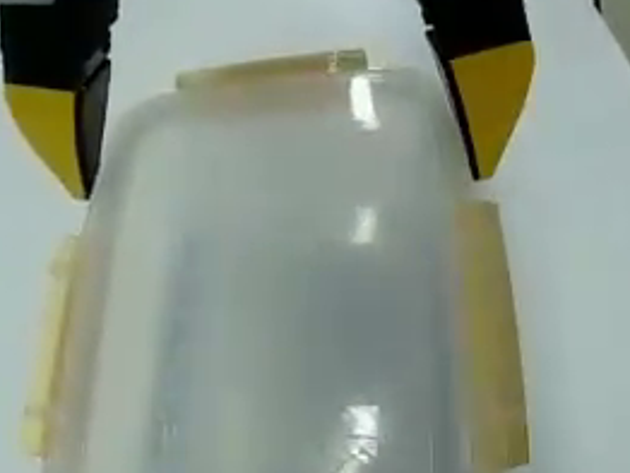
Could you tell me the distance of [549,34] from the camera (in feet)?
0.830

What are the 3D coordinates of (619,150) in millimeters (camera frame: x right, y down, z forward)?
(143, -46, 207)

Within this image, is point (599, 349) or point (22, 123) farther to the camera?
point (599, 349)

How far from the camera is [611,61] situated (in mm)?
239

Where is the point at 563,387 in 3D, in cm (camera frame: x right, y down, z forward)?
(8.9, 5.0, 15.9)

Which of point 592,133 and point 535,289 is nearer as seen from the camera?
point 535,289

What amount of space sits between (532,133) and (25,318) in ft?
0.814

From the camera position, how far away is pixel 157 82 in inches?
10.69

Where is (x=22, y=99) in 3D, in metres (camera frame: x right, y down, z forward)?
(-0.076, -0.039, 0.116)

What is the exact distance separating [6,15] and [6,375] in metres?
0.162

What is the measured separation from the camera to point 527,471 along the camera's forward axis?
0.481ft

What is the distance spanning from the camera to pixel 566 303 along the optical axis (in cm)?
17.5

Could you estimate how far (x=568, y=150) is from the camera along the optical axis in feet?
0.690

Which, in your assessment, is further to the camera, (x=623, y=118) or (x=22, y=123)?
(x=623, y=118)

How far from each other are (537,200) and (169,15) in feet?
0.835

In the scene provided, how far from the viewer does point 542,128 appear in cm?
21.8

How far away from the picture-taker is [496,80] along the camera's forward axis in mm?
117

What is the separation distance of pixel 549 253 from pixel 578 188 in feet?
0.124

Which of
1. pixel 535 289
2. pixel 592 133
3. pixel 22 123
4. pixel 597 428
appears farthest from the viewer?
pixel 592 133

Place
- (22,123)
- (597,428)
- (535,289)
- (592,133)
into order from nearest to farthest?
(22,123), (597,428), (535,289), (592,133)

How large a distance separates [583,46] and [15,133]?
0.340 m

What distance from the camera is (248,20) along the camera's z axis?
0.948 ft

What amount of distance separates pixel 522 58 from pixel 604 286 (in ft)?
0.352
